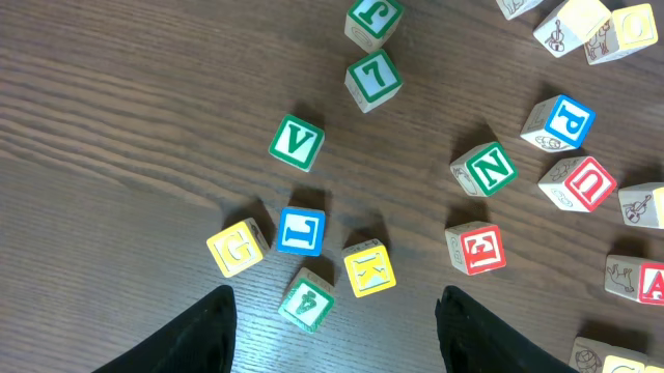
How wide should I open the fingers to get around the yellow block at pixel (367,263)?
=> 2.9 centimetres.
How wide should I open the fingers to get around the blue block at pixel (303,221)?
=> 3.0 centimetres.
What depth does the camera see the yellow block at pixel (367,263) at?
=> 23.3 centimetres.
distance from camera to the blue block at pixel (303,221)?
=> 23.2 centimetres.
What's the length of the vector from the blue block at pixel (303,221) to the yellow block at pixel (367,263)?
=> 5.3 centimetres.
